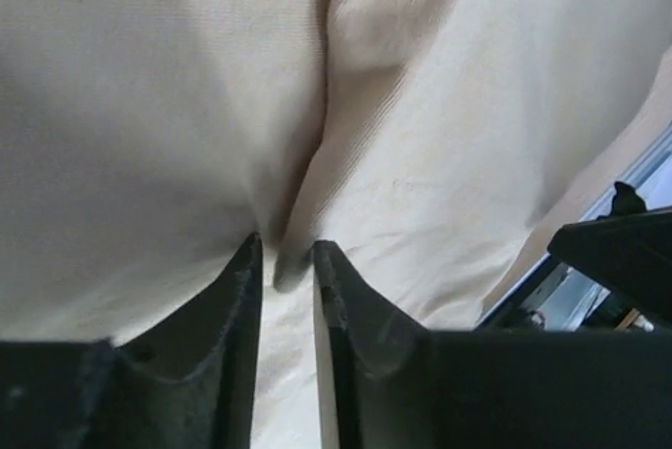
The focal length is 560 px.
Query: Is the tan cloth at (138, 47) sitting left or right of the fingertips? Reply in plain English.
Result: In the photo, the tan cloth at (138, 47) is found to the left of the gripper.
